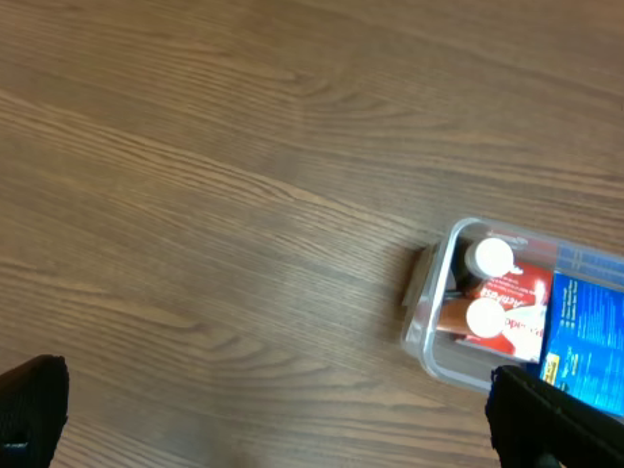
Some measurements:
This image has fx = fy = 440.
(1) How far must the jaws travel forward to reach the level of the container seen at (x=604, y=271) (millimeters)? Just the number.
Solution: 251
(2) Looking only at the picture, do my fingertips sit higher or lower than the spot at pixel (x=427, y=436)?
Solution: higher
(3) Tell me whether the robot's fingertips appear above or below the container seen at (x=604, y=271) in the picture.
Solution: below
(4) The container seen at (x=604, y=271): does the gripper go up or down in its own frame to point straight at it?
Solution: down
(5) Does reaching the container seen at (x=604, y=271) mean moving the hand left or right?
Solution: right
